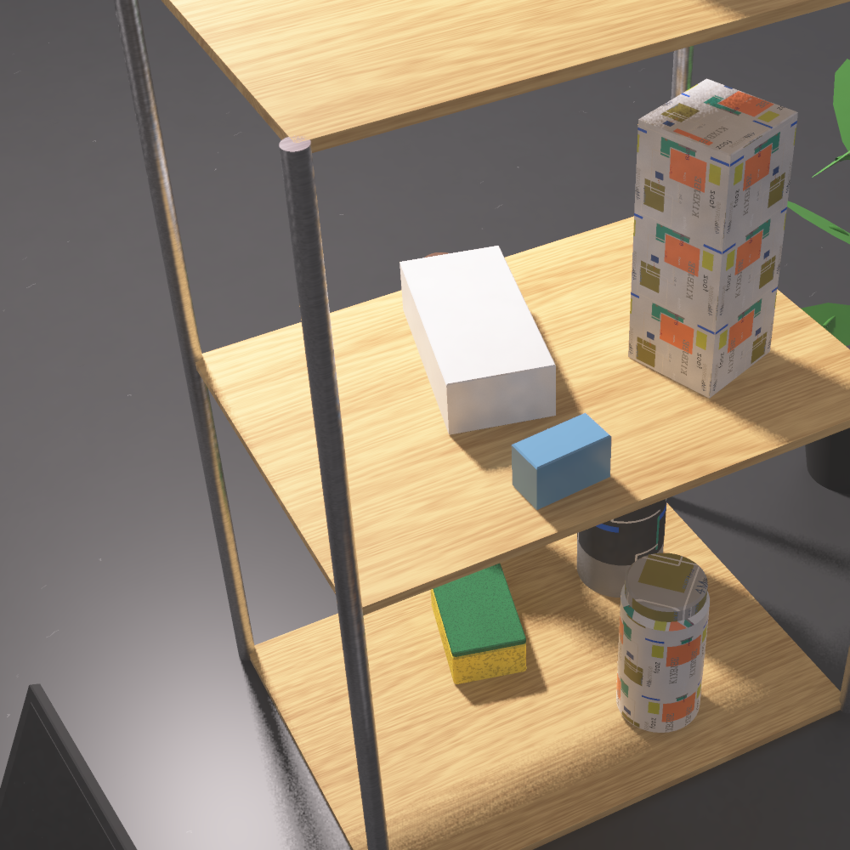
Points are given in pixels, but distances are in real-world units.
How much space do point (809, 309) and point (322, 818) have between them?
1.860 ft

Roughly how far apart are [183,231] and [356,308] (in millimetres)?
755

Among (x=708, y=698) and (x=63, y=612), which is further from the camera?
(x=63, y=612)

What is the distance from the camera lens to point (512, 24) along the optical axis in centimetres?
79.7

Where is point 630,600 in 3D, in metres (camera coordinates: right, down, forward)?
(0.155, 0.132, 1.154)

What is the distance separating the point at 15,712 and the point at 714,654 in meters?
0.590

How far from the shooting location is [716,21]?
2.583ft

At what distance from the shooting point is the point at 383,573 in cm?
93.8

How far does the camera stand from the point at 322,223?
6.076 ft

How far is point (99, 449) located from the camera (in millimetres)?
1548

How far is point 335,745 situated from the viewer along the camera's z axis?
1235 millimetres

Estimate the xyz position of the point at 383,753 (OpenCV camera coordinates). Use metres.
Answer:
(-0.033, 0.263, 1.227)

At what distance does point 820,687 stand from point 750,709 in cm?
6.4

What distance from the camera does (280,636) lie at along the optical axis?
133.0 cm

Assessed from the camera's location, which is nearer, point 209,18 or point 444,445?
point 209,18

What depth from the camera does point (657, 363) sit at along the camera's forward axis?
107.1 cm

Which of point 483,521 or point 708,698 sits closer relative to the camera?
point 483,521
